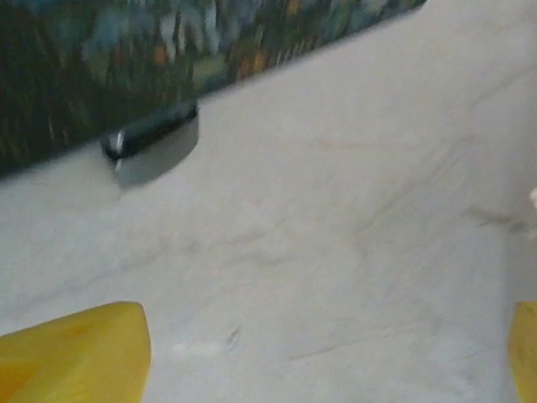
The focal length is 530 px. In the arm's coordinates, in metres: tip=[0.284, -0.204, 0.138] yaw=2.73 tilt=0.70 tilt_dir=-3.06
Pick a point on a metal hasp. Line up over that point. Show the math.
Metal hasp: at (152, 145)
Where the gripper would land: (129, 192)
Offset right in the picture ≈ 0.000 m
Offset up in the picture ≈ 0.021 m
Picture right, in the arm's axes = (cos(yaw), sin(yaw)) = (cos(2.73), sin(2.73)) = (-0.916, 0.400)
Picture up, in the arm's axes = (-sin(yaw), cos(yaw)) = (-0.400, -0.916)
Move = offset right × picture right + offset up × picture up = 0.000 × (-0.916, 0.400) + 0.021 × (-0.400, -0.916) = (-0.008, -0.019) m
Target = tip + move = (0.284, -0.204) + (-0.008, -0.019) = (0.276, -0.223) m
Length of the move = √((-0.008)² + (-0.019)²) = 0.021 m
Lined up to begin with (within 0.02 m)? 0.021 ≥ 0.02, so no
